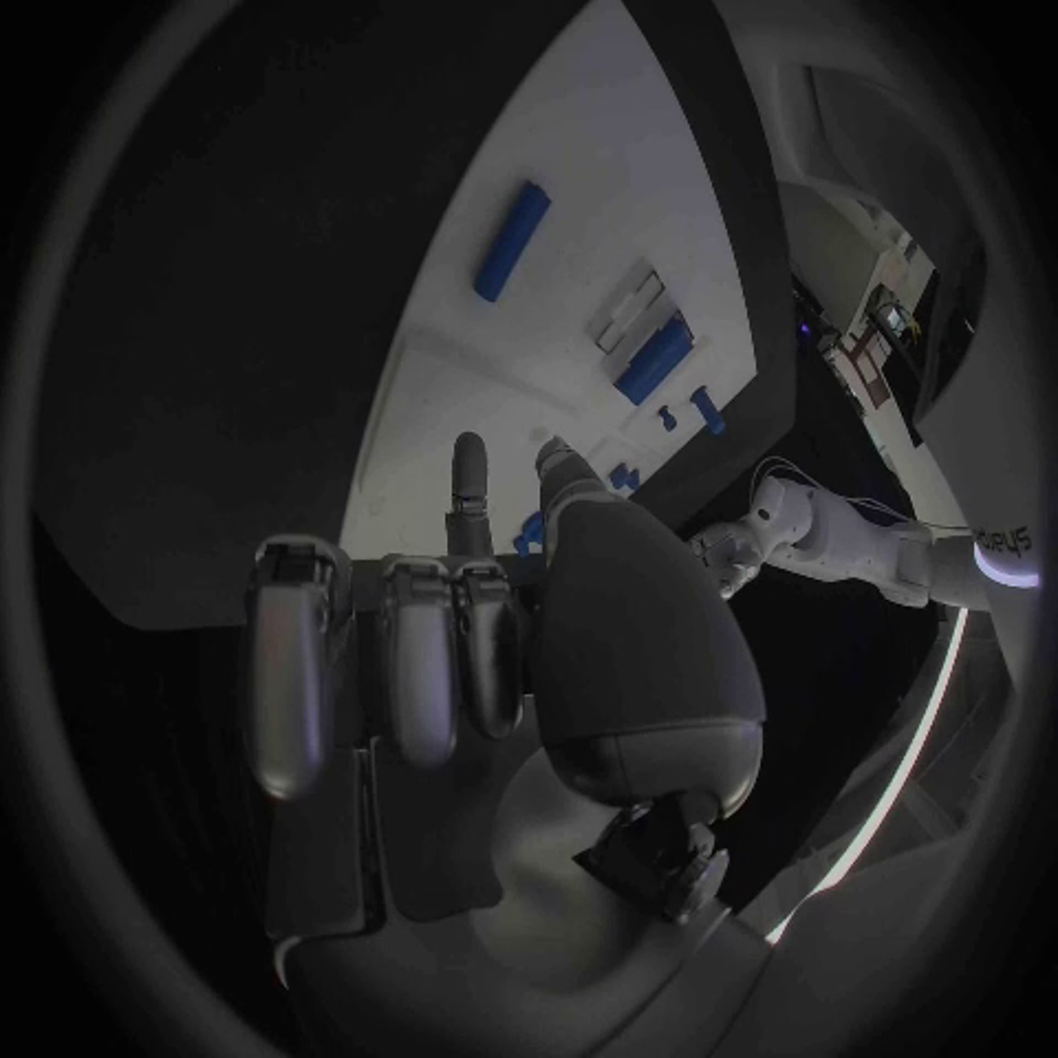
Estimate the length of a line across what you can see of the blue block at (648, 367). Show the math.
True size ≈ 6.2 cm
Edges: (624, 395), (686, 326)
Size in the image = √((686 − 624)² + (395 − 326)²) = 93 px
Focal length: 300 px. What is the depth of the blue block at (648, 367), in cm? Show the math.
Depth = focal length × true size / size in the image = 300 × 6.2 / 93 = 20.0 cm
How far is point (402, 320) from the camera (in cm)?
13.7
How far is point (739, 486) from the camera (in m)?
0.649
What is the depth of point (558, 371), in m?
0.205
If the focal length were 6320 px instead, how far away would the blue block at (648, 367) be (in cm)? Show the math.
Depth = focal length × true size / size in the image = 6320 × 6.2 / 93 = 421.3 cm
